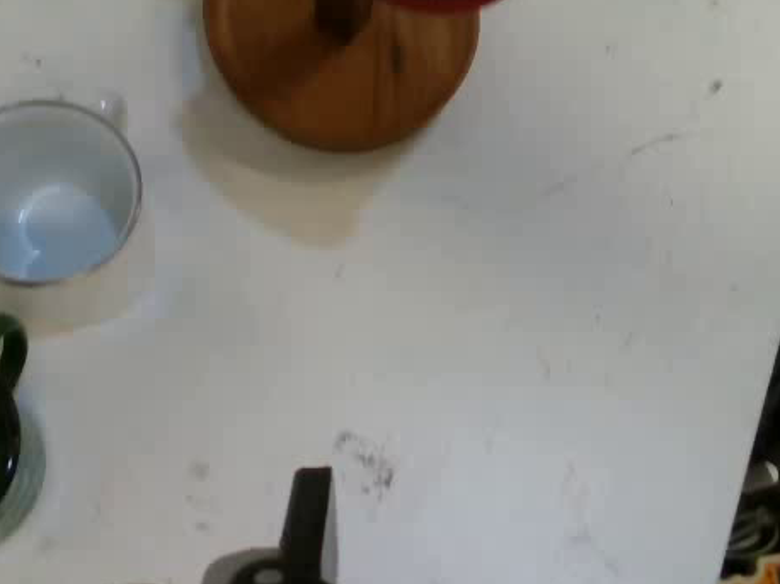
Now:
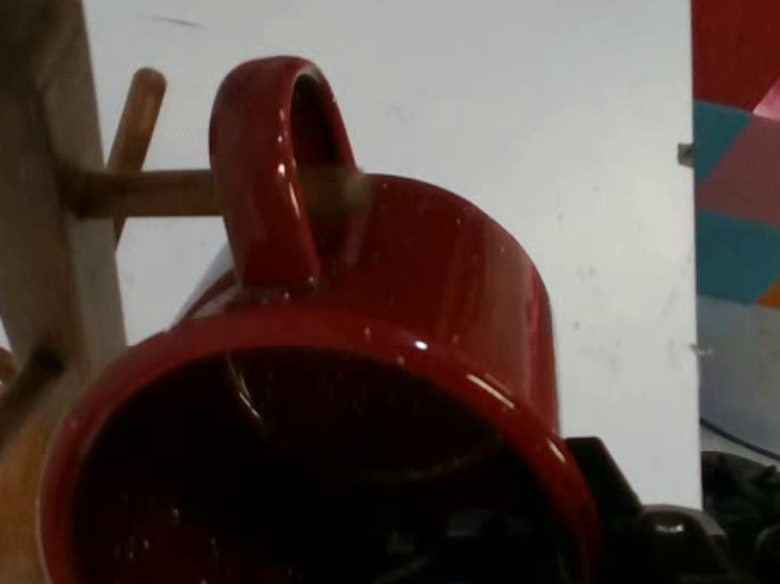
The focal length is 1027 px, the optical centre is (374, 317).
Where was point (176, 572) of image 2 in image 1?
out of view
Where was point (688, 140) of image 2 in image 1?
out of view
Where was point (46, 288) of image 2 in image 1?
out of view
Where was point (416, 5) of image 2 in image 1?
out of view
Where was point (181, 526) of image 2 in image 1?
out of view
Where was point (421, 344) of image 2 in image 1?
out of view
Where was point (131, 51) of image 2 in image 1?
out of view
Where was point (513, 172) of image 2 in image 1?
out of view
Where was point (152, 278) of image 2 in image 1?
out of view
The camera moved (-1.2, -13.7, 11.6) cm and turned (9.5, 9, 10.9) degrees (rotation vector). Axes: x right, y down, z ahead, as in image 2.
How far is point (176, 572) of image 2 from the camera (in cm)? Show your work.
Match in image 1: out of view, so can't triangulate
Estimated depth ≈ 19.6 cm
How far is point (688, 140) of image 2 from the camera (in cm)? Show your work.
Match in image 1: out of view, so can't triangulate
Estimated depth ≈ 59.8 cm
